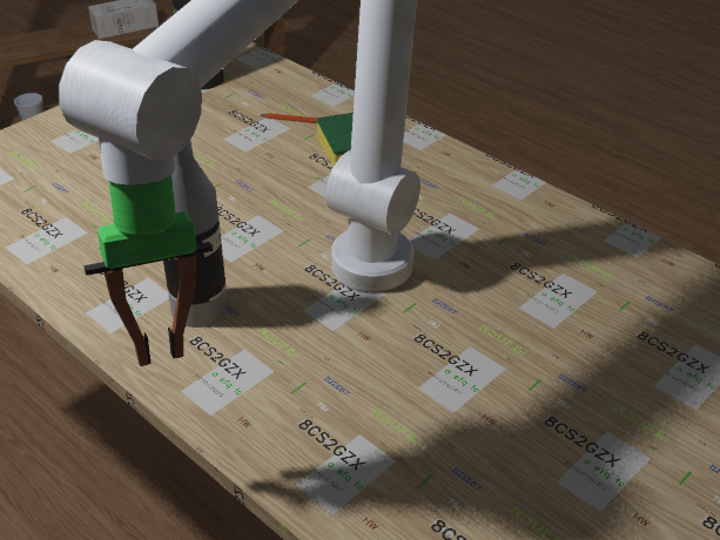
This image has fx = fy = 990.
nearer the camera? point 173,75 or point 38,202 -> point 173,75
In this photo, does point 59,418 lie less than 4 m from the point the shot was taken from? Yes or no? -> yes
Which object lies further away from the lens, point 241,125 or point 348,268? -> point 241,125
